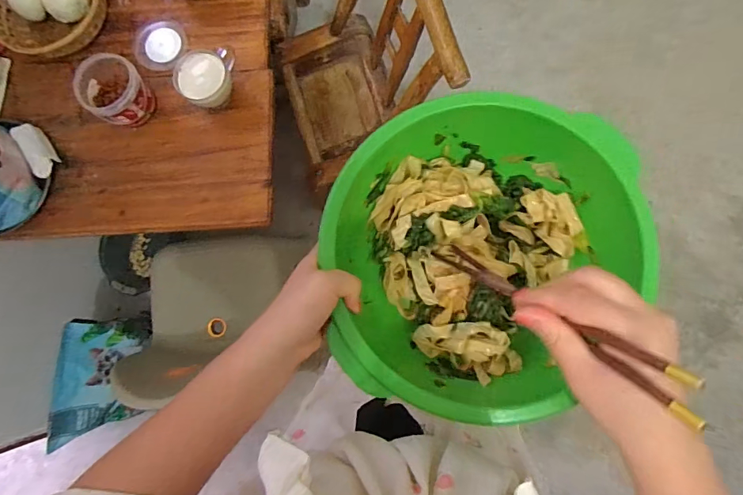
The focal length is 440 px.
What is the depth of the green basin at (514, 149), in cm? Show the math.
Opposite edges: (318, 259), (659, 259)
Real size ≈ 30.1 cm
Apparent size = 659 - 318 = 341 px
Distance from the camera = focal length * real size / apparent size = 440 * 30.1 / 341 = 38.8 cm
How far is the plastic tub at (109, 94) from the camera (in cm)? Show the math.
Opposite edges: (73, 91), (152, 92)
Real size ≈ 16.0 cm
Apparent size = sqrt((152 - 73)^2 + (92 - 91)^2) = 79 px
Distance from the camera = focal length * real size / apparent size = 440 * 16.0 / 79 = 89.1 cm
